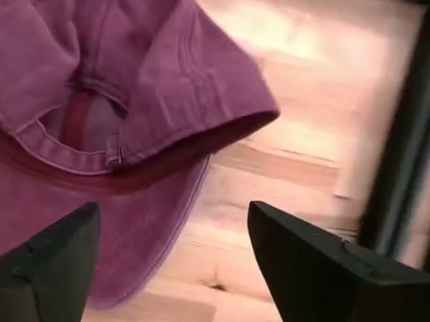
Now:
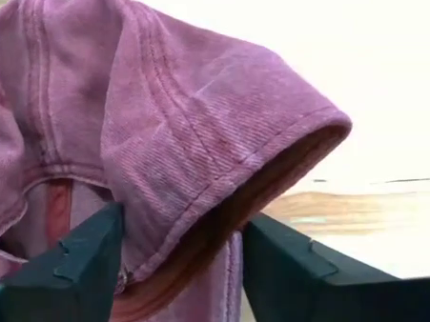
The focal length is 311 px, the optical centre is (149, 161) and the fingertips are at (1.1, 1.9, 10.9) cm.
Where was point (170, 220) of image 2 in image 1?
[173, 130]
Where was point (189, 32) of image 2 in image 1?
[210, 27]
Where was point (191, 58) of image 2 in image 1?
[204, 43]
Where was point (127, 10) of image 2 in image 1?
out of view
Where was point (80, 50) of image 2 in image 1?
[138, 6]
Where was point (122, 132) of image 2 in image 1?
[159, 73]
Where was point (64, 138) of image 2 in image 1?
[104, 61]
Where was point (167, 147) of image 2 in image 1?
[187, 92]
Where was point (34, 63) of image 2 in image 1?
out of view
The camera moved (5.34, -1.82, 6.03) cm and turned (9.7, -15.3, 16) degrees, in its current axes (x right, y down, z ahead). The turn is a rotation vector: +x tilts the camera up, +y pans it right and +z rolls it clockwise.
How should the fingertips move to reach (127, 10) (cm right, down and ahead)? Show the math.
Match in image 1: out of view, so can't triangulate
Depth by eye ~ 11.8 cm
Right of the camera = (x - centre x) * depth / focal length = (127 - 149) * 11.8 / 311 = -0.8 cm
Down from the camera = (y - centre y) * depth / focal length = (10 - 161) * 11.8 / 311 = -5.7 cm
Offset = (right, down, depth) - fingertips = (-0.8, -5.7, 11.8) - (1.1, 1.9, 10.9) = (-1.9, -7.6, 0.9) cm
Would closing now pinch that exact spot? no
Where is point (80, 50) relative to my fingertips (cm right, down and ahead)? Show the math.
Match in image 1: (138, 6)
Lens distortion: small
Corrected for the turn = (138, 6) rotated by (-9.7, 15.3, -16) degrees = (186, 63)
Disparity in x = 186 - 80 = 106 px
Pixels from centre = 186 - 149 = 37 px
Depth = (focal length * move right - pixels from centre * move ahead) / disparity = (311 * 5.34 - 37 * 6.03) / 106 = (1660.74 - 223.11) / 106 = 1437.63 / 106 = 13.6 cm
Right of the camera = (x - centre x) * depth / focal length = (80 - 149) * 13.6 / 311 = -3.0 cm
Down from the camera = (y - centre y) * depth / focal length = (50 - 161) * 13.6 / 311 = -4.9 cm
Offset = (right, down, depth) - fingertips = (-3.0, -4.9, 13.6) - (1.1, 1.9, 10.9) = (-4.1, -6.8, 2.7) cm
Would closing now pinch that exact spot? no
